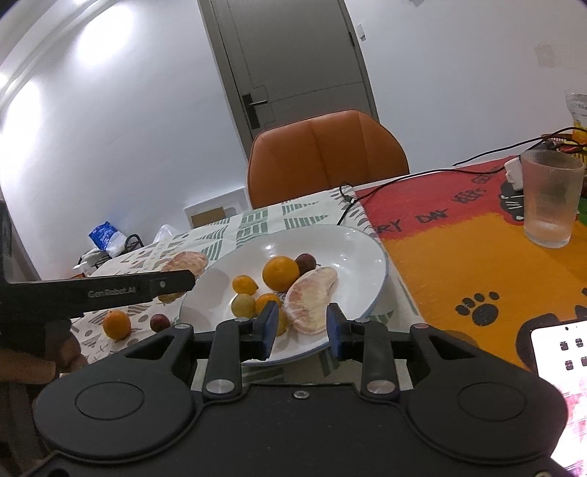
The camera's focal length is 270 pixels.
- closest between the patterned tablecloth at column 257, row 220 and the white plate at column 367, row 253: the white plate
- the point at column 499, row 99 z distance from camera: 53.5cm
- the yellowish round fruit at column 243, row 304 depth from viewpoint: 25.3cm
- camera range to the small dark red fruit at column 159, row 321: 27.5cm
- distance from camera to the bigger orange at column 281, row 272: 27.0cm
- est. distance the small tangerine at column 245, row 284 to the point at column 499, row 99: 79.1cm
